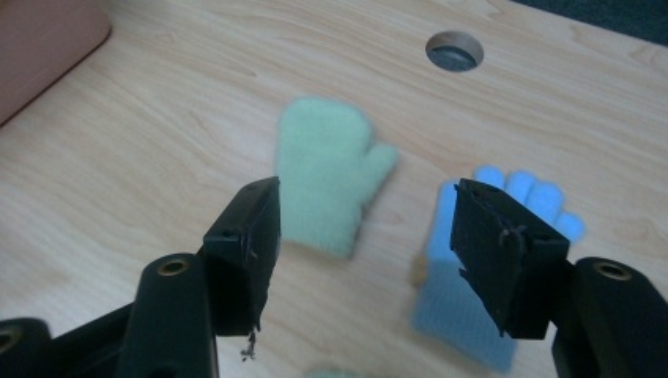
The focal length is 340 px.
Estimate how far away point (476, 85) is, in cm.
27.9
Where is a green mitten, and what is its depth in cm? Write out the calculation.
Location: (334, 166)
Endpoints: (277, 158), (375, 191)
Span in pixels = sqrt((375 - 277)^2 + (191 - 158)^2) = 103 px
Physical span ≈ 7.1 cm
Depth = focal length * physical span / span in pixels = 340 * 7.1 / 103 = 23.4 cm
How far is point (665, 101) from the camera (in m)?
0.264
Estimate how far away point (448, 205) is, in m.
0.229
